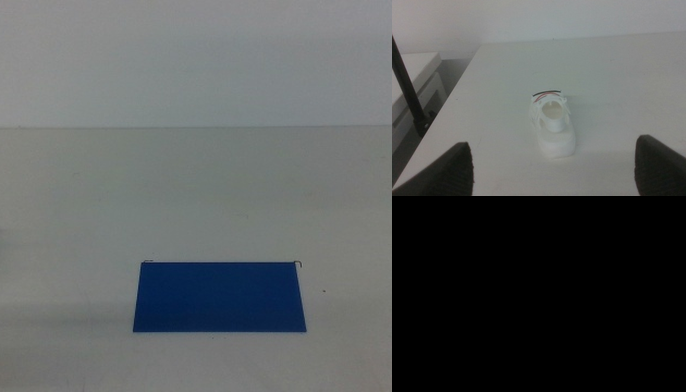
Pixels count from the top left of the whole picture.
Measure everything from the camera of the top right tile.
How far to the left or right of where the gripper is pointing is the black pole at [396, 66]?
Left by 24.5 centimetres
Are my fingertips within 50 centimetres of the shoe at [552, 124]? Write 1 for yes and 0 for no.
1
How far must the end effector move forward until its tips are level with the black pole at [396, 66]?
About 31.7 centimetres
